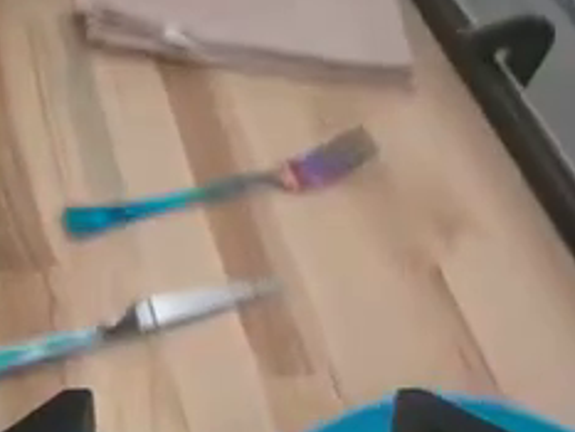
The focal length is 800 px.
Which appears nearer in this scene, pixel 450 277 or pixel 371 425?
pixel 371 425

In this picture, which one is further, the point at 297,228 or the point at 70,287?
the point at 297,228

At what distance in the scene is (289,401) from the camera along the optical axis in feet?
1.331

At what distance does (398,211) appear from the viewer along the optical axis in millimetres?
514

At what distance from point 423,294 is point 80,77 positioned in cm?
25.4

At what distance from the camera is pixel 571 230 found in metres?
0.532

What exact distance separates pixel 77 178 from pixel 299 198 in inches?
5.28

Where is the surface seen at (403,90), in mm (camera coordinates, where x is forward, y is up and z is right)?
(596, 88, 79)

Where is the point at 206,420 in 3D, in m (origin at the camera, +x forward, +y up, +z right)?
(0.385, -0.100, -0.040)

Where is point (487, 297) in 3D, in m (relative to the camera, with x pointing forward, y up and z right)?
(0.487, -0.048, 0.114)

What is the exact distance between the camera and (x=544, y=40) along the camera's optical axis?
0.639 metres

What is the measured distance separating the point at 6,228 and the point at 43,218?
0.022 m

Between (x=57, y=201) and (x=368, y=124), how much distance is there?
0.221 meters

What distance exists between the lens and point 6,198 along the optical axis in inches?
17.25

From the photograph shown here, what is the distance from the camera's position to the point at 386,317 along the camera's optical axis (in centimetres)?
45.7

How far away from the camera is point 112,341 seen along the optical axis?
398 mm

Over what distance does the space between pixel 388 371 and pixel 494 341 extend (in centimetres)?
7.2

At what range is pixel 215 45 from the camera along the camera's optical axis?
564 mm

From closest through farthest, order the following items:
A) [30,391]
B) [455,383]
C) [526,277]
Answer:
[30,391]
[455,383]
[526,277]

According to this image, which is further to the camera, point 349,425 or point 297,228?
point 297,228

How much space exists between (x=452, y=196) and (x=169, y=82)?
0.198 metres

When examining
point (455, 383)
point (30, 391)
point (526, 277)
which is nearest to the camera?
point (30, 391)

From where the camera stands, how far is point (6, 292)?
0.399m
